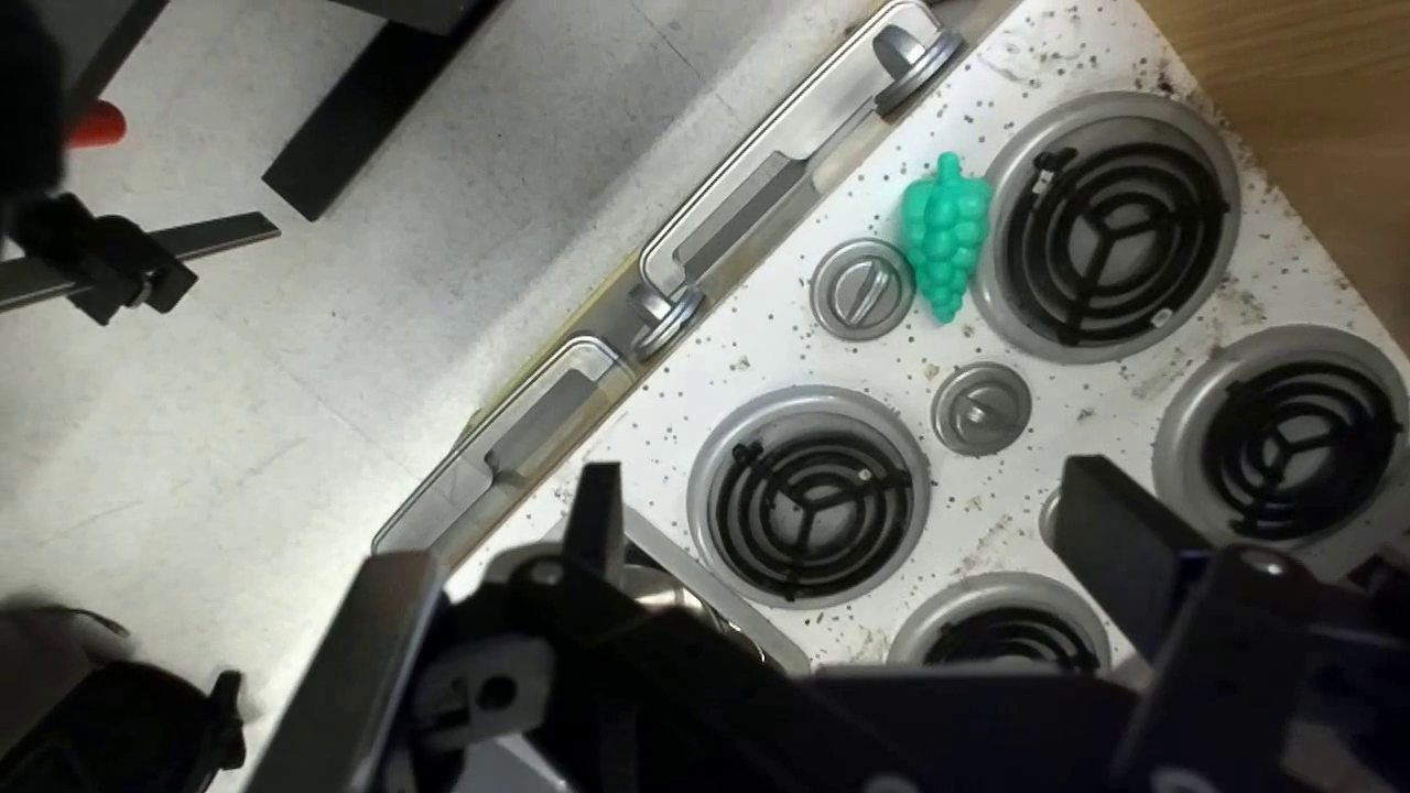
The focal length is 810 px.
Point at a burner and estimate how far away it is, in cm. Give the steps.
Pixel: (815, 493)
Edge pixels: (720, 527), (911, 508)
Span in the image = √((911 − 720)² + (527 − 508)²) = 192 px
Actual span ≈ 10.5 cm
Distance from the camera = focal length × actual span / span in the image = 810 × 10.5 / 192 = 44.3 cm
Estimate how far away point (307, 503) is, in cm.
107.0
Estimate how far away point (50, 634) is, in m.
1.067
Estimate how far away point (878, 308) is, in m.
0.412
